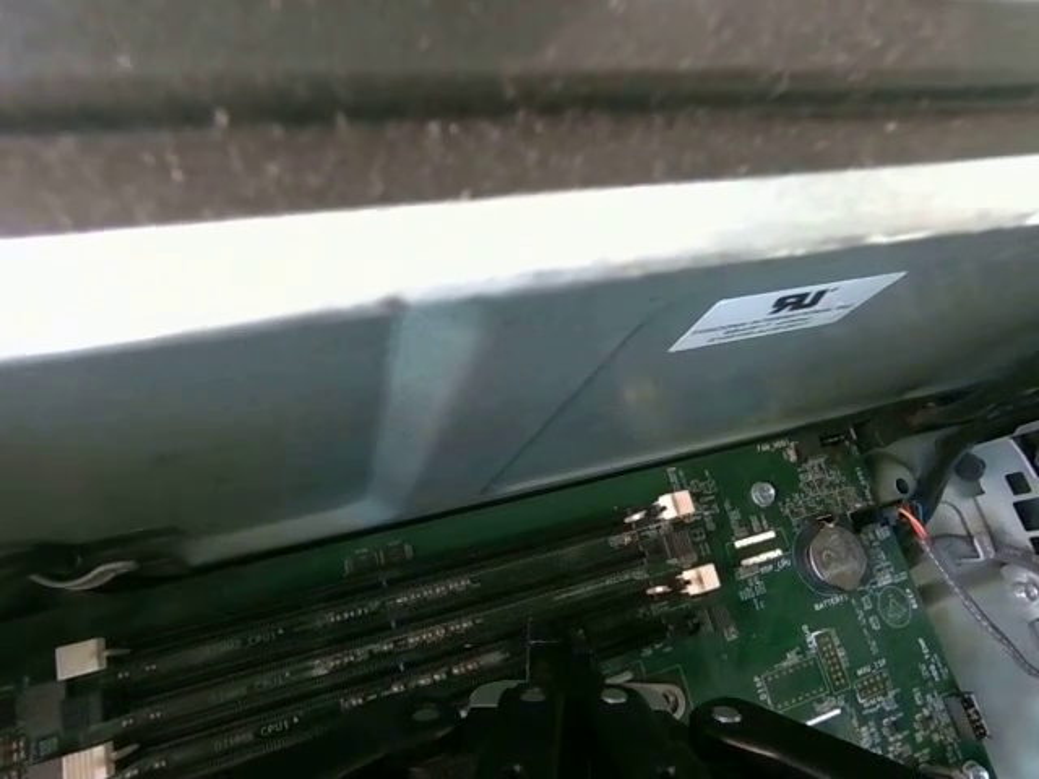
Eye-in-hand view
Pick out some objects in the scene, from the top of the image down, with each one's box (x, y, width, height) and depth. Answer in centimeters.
white label sticker: [669, 273, 235, 79], 8.9 cm
green circuit board: [0, 432, 987, 347], 17.0 cm
silver screw: [750, 482, 26, 26], 20.0 cm
black memory slot: [112, 518, 515, 134], 17.7 cm
black memory slot: [112, 540, 531, 161], 15.7 cm
black memory slot: [62, 560, 584, 191], 14.9 cm
black memory slot: [141, 594, 505, 148], 17.6 cm
black memory slot: [131, 597, 535, 182], 17.4 cm
silver screw: [711, 706, 31, 18], 9.9 cm

